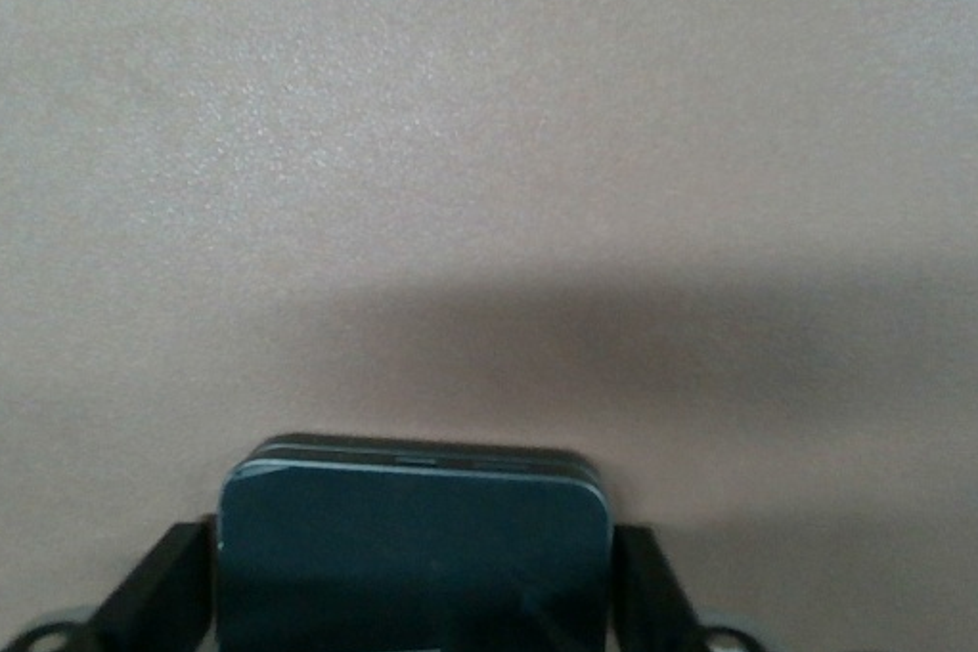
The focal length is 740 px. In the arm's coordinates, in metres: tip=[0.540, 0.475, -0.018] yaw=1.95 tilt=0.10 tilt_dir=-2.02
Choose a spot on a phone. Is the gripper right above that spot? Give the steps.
Phone: pixel (414, 587)
Going straight down, the gripper lands at: (419, 549)
Offset right in the picture ≈ 0.003 m
Offset up in the picture ≈ 0.004 m
Picture right, in the arm's axes = (cos(yaw), sin(yaw)) = (cos(1.95), sin(1.95)) = (-0.370, 0.929)
Picture up, in the arm's axes = (-sin(yaw), cos(yaw)) = (-0.929, -0.370)
Move = offset right * picture right + offset up * picture up = 0.003 * (-0.370, 0.929) + 0.004 * (-0.929, -0.370) = (-0.005, 0.001) m
Goal = tip + move = (0.540, 0.475) + (-0.005, 0.001) = (0.535, 0.476) m
Distance to move = sqrt((-0.005)^2 + 0.001^2) = 0.005 m
Lined up (within 0.02 m)? 0.005 < 0.02, so yes
